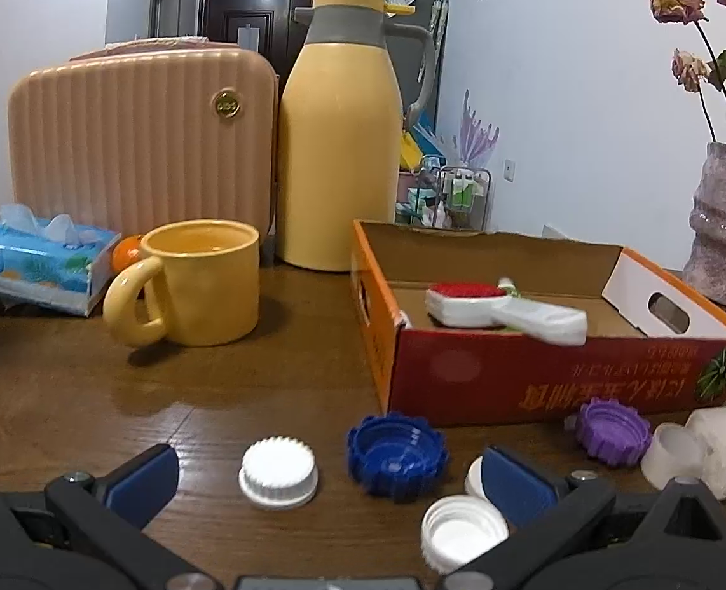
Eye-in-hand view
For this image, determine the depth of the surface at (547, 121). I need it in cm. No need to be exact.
Approx. 160 cm
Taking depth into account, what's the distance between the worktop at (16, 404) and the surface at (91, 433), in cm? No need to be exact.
Approx. 7 cm
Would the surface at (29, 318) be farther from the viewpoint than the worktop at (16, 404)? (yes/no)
Yes
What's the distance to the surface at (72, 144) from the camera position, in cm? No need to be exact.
Approx. 42 cm
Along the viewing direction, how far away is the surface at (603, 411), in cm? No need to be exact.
Approx. 29 cm
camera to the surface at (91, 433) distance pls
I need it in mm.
Approx. 248 mm
